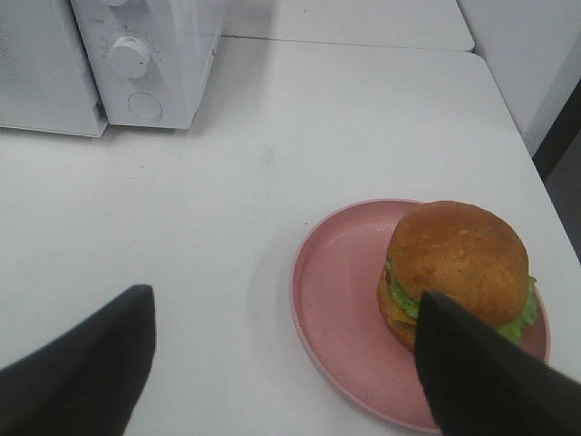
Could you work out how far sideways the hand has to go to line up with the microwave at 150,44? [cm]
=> left by 12.7 centimetres
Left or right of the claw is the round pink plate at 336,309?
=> right
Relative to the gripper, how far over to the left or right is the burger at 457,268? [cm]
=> right by 11.7 centimetres
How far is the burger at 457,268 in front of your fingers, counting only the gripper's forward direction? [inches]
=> ~6.7 inches
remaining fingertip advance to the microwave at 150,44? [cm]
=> ~36.3 centimetres
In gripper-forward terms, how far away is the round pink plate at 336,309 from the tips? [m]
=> ~0.226 metres
